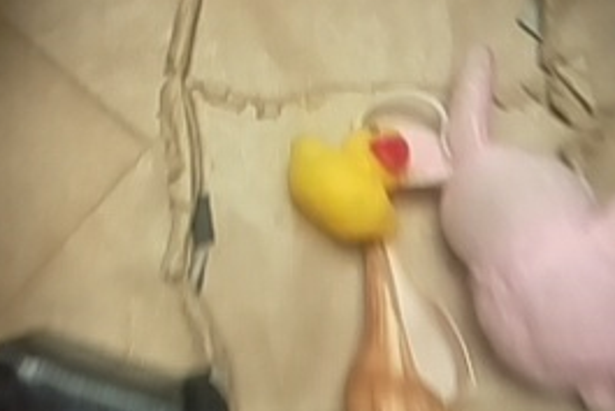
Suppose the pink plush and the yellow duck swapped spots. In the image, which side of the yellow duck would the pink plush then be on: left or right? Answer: Left.
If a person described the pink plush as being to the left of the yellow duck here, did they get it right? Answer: No.
